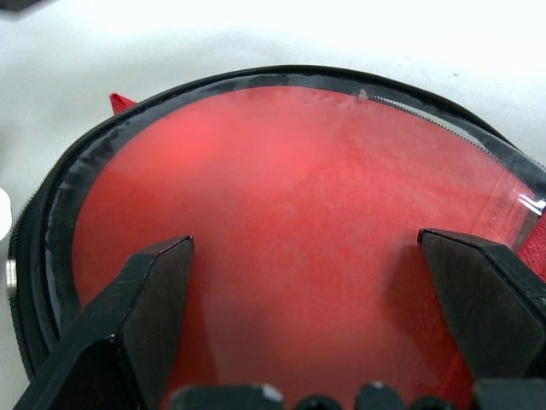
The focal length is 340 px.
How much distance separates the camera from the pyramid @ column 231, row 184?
I can't find the pyramid in this picture.

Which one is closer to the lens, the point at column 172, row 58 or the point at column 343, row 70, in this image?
The point at column 343, row 70.

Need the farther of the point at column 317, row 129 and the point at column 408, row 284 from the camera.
The point at column 317, row 129.

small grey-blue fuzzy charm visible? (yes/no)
No.

